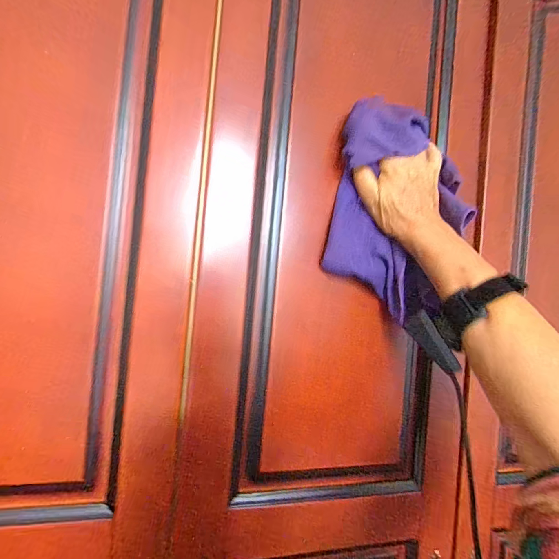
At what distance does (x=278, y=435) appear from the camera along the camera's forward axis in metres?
0.359

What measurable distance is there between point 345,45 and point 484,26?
208 mm

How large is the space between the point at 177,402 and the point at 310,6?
18.99 inches

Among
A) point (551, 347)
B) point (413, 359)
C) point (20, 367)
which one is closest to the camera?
point (551, 347)

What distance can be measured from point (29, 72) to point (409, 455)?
1.986ft

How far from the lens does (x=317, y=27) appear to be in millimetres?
372

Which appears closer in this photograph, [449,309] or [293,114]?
[449,309]

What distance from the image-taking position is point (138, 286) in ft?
1.041

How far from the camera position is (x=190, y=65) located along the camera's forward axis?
1.083ft

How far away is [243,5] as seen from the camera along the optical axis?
1.104ft

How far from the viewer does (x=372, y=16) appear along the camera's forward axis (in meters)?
0.396

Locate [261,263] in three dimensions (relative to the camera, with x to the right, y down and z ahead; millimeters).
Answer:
(-21, -18, 352)

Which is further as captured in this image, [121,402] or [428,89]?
[428,89]

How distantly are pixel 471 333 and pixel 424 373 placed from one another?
0.430 ft

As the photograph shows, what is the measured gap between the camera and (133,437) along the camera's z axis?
0.316 metres

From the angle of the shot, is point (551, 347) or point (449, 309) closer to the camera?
point (551, 347)

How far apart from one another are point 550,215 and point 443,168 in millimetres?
398

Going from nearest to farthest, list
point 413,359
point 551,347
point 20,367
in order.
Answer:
point 551,347 < point 20,367 < point 413,359

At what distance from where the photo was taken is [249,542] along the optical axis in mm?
360

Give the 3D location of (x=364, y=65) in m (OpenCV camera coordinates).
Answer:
(0.109, -0.272, 0.391)

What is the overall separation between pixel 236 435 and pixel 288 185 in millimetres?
292

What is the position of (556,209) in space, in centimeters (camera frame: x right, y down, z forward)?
(53.6, -13.6, 59.5)

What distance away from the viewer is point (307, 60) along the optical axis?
36.7 cm
